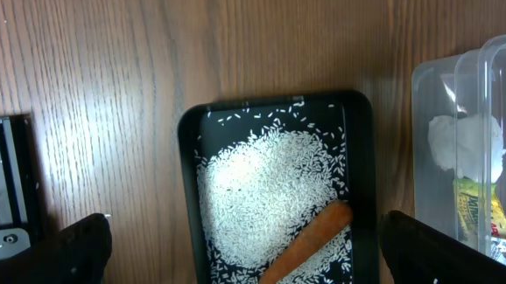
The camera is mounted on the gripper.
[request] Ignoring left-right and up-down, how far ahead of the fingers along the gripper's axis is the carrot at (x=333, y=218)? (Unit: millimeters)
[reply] Roughly 157 mm
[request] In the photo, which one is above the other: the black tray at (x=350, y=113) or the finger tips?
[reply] The black tray at (x=350, y=113)
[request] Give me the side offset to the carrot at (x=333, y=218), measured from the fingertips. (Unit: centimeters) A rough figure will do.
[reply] 10 cm right
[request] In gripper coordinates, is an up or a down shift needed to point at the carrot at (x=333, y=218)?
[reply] Down
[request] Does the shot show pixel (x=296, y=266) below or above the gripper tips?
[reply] Below
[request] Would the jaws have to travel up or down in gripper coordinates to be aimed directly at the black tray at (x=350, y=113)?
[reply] Down
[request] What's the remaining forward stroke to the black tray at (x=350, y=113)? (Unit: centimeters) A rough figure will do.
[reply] Roughly 21 cm
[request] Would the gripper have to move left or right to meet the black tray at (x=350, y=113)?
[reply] Right
